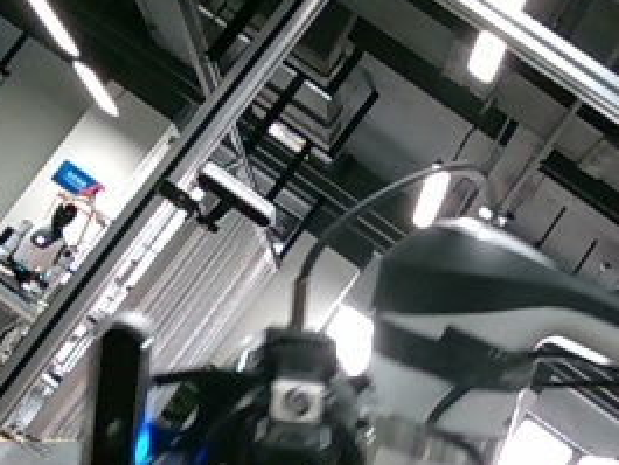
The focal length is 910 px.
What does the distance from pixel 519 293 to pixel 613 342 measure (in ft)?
0.185

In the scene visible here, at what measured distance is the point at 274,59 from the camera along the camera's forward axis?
1283 mm

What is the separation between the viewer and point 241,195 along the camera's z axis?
1.241m

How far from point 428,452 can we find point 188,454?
0.146 metres

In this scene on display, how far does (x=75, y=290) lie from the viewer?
48.45 inches

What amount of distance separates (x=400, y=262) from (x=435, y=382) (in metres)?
0.071

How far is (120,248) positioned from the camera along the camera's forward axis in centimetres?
124.6

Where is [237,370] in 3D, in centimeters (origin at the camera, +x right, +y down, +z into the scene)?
(-3.1, 5.9, 38.3)

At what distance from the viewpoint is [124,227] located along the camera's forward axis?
1249 millimetres

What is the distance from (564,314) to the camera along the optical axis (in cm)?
46.6

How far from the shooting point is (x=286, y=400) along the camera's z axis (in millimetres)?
356

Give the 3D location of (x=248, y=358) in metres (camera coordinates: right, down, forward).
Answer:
(-0.026, 0.055, 0.391)

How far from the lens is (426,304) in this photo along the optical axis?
476 millimetres

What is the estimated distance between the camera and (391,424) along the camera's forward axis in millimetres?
457

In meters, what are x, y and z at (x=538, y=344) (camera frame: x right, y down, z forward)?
(0.120, 0.059, 0.471)
